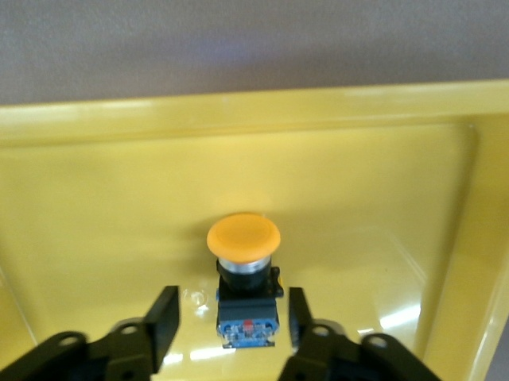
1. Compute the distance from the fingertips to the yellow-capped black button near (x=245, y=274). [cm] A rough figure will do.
2 cm.
